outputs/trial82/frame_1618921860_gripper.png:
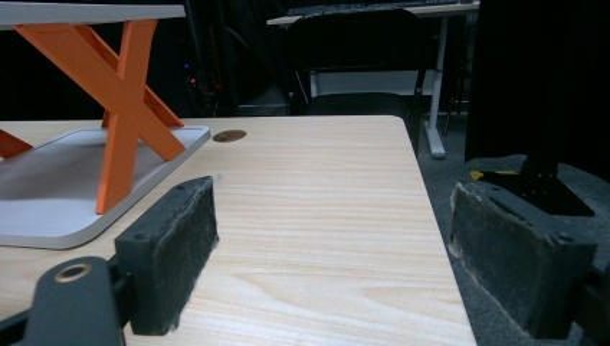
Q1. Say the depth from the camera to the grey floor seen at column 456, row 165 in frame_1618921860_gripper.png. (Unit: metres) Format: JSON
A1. {"result_m": 1.537}

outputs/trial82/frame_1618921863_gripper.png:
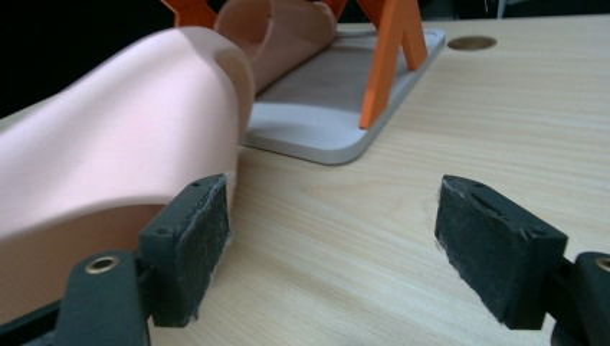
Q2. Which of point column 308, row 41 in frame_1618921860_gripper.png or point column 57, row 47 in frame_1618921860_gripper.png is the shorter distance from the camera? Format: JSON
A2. {"result": "point column 57, row 47 in frame_1618921860_gripper.png"}

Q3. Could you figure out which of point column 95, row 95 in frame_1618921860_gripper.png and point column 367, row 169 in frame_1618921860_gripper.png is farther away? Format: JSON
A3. {"result": "point column 367, row 169 in frame_1618921860_gripper.png"}

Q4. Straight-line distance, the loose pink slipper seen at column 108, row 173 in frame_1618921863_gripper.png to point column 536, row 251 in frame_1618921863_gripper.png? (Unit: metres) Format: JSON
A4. {"result_m": 0.142}

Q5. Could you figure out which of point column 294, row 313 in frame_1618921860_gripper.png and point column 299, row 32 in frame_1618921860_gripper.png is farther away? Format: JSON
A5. {"result": "point column 299, row 32 in frame_1618921860_gripper.png"}

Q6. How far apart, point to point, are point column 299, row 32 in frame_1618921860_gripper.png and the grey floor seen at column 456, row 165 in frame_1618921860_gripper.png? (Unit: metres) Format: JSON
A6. {"result_m": 1.066}

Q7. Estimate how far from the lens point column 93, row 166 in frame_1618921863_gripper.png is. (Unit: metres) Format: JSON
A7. {"result_m": 0.136}

